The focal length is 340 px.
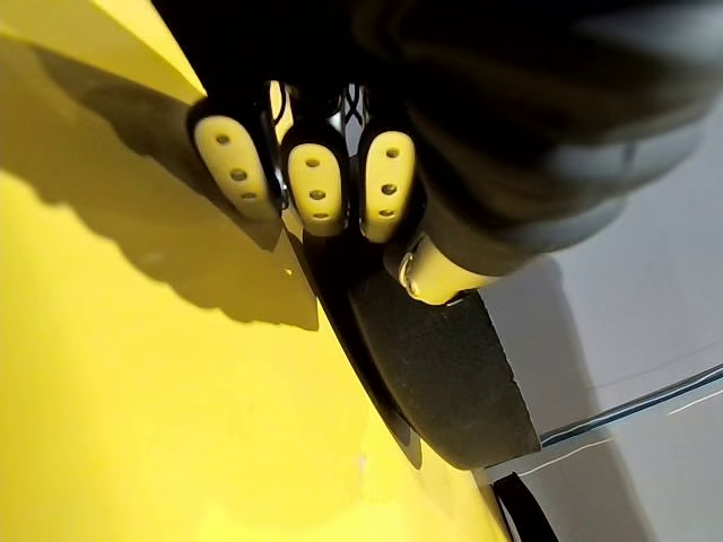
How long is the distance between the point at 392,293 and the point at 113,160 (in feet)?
0.279

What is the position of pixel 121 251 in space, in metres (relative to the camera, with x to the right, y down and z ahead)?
(-0.045, -0.005, 0.062)

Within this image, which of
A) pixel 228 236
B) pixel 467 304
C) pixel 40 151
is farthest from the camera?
pixel 467 304

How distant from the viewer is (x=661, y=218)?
0.692 meters

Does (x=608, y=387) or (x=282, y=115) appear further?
(x=608, y=387)

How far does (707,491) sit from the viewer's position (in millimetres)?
757

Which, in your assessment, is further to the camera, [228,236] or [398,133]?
[228,236]

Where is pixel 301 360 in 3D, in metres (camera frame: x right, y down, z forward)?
(-0.020, 0.023, 0.098)

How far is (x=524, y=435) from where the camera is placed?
14.5 centimetres

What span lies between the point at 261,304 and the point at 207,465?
45 mm

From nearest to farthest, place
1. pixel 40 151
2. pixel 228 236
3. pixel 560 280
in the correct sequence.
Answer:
pixel 40 151 → pixel 228 236 → pixel 560 280

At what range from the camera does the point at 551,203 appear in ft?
0.191

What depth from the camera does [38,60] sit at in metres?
0.064

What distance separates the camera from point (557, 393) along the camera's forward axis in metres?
0.739

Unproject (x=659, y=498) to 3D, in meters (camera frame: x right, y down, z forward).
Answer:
(0.655, 0.498, 0.760)

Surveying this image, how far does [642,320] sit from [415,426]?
802mm

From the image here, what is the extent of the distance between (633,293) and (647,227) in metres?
0.137

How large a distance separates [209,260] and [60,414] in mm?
45

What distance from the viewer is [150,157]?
0.261ft

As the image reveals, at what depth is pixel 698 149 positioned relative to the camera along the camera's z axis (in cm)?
67.1

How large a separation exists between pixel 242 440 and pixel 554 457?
88.7 cm

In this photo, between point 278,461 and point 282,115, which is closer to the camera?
point 278,461

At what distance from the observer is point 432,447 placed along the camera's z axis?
5.96 inches
